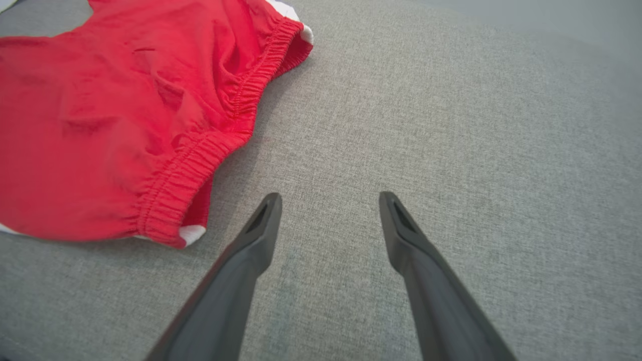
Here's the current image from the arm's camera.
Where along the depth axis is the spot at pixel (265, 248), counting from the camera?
The depth is 8.6 centimetres.
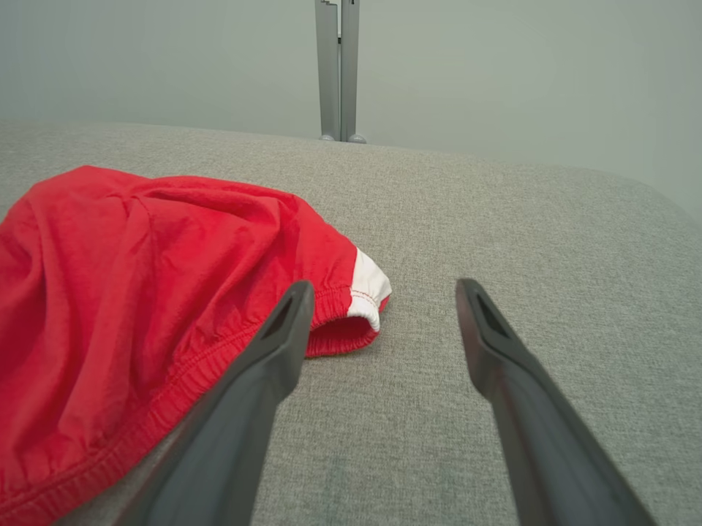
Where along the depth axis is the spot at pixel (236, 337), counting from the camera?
The depth is 18.0 centimetres.
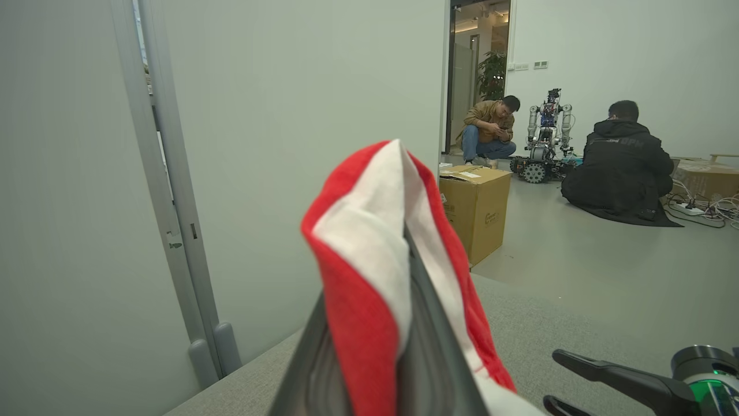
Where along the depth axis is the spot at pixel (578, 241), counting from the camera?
The depth is 144.4 centimetres.
